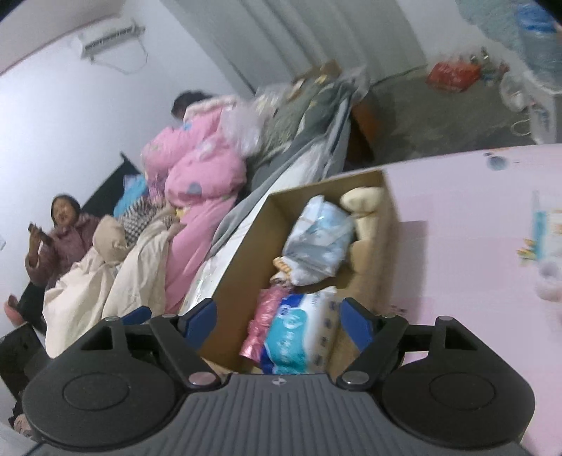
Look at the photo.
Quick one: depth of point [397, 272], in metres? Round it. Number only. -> 0.34
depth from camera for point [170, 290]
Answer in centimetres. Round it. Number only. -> 49
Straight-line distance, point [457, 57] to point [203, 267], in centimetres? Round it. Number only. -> 243
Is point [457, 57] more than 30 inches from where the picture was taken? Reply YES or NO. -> YES
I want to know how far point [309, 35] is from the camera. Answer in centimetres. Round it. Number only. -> 205
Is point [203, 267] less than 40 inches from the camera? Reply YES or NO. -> YES
